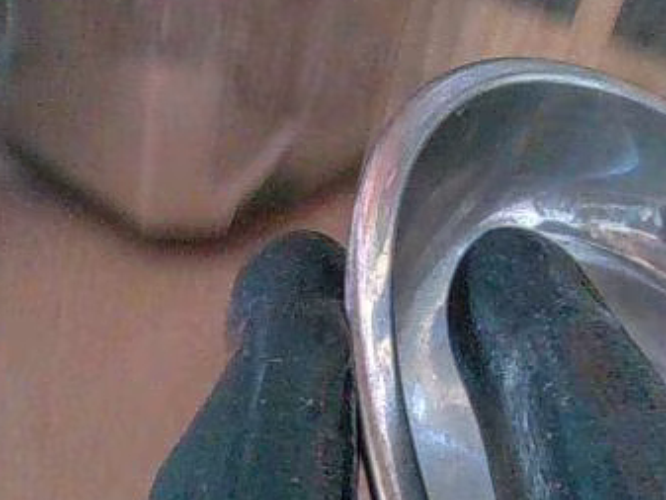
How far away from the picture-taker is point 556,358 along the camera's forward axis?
7.1 centimetres

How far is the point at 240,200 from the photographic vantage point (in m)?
0.23

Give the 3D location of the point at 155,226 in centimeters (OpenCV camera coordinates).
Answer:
(-5.1, -0.7, 23.0)

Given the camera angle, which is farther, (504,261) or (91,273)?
(91,273)

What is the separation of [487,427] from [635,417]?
0.67 inches

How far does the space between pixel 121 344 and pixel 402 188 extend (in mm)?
128

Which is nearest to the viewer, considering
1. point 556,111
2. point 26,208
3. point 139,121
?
point 556,111

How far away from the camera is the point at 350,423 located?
0.234ft

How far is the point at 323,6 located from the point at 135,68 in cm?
5.1

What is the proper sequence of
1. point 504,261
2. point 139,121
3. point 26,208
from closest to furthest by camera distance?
point 504,261 → point 139,121 → point 26,208

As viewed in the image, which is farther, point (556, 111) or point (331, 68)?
point (331, 68)

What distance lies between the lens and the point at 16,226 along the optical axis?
0.780 ft

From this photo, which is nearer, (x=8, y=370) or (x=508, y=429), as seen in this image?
(x=508, y=429)

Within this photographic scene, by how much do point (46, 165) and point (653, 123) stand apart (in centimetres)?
16.8

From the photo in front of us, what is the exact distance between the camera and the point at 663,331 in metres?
0.19

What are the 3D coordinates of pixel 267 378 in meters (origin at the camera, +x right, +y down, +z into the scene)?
(-0.006, 0.011, 0.070)

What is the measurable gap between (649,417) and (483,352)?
21 millimetres

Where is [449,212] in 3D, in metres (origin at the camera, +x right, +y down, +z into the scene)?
(0.019, -0.006, 0.132)

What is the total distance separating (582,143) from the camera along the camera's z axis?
168mm

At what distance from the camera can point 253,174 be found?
0.23 metres

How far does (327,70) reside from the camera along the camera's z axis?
0.735 feet

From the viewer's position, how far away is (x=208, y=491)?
0.201 ft

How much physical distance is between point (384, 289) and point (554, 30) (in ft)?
0.66
